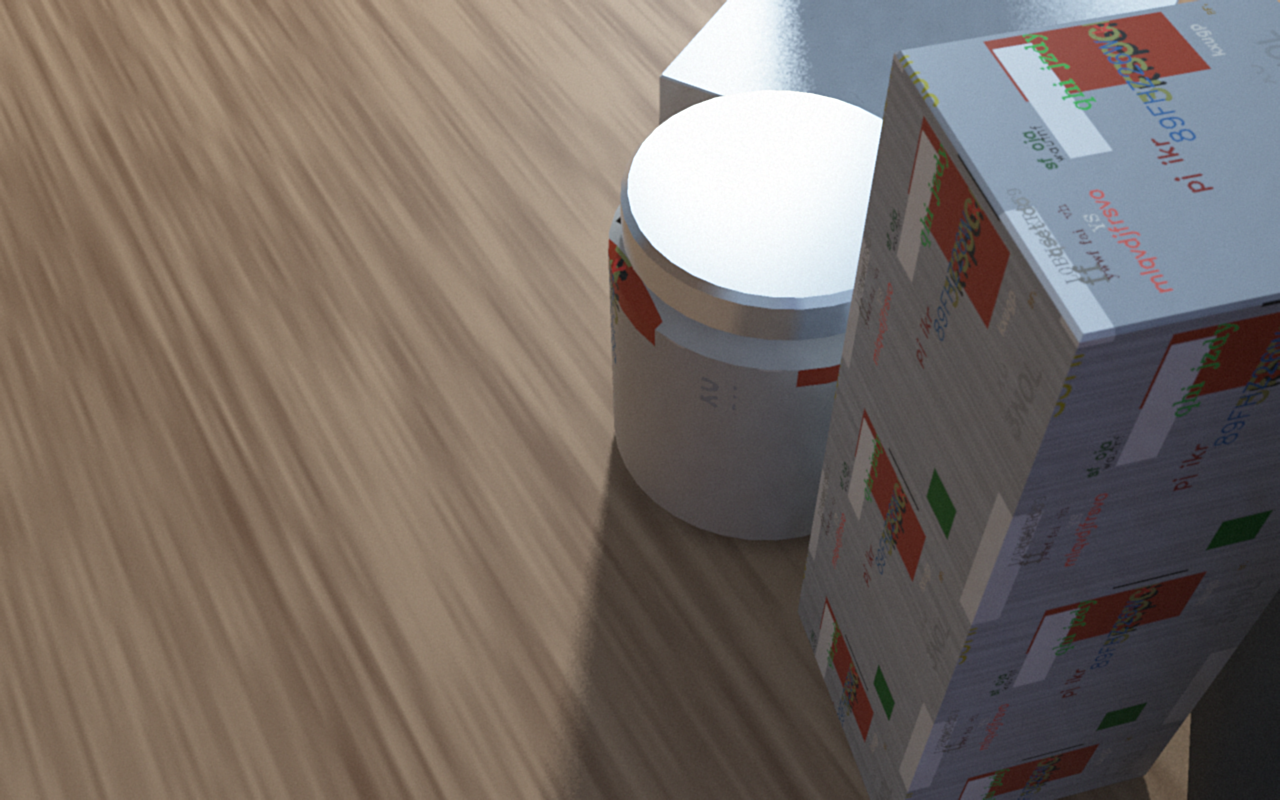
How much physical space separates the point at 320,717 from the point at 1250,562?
233 mm

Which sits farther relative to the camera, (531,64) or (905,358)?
(531,64)

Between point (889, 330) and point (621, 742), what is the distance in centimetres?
14.9

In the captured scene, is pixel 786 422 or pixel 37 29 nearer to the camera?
pixel 786 422

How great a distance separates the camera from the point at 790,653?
0.36m

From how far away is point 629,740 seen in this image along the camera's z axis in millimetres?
345

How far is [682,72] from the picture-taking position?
480mm

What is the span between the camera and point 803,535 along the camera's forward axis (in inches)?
14.88

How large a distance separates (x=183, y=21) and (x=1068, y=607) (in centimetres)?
45.8

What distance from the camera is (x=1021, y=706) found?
10.96 inches

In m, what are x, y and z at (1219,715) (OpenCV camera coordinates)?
(0.144, 0.078, 0.323)

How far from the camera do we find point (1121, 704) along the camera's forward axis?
29.3 centimetres

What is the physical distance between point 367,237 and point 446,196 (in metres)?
0.03

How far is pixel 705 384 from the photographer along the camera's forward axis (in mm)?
330

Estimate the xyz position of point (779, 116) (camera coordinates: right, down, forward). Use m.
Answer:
(0.038, -0.076, 0.350)

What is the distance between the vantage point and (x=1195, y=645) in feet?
0.91

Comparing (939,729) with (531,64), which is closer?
(939,729)

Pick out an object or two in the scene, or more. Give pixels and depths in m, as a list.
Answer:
- jar (737, 304): 0.309 m
